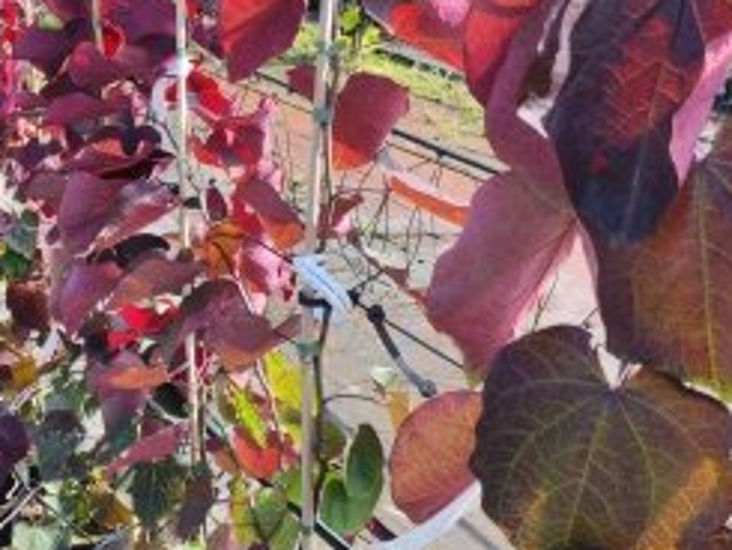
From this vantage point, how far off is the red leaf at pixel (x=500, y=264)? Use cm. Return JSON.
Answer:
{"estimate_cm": 112.5}
